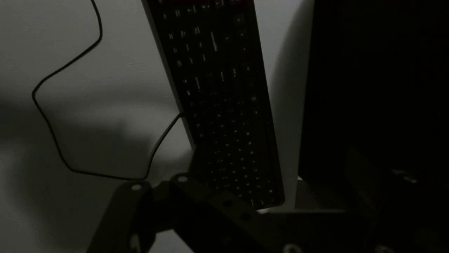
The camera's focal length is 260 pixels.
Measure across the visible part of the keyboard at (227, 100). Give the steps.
Real size ~ 13.7 cm
Endpoints: (181, 108), (268, 94)
Size in pixels = sqrt((268 - 181)**2 + (108 - 94)**2) = 88 px
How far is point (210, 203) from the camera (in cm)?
9.1
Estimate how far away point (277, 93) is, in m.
0.407
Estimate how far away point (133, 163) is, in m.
0.492
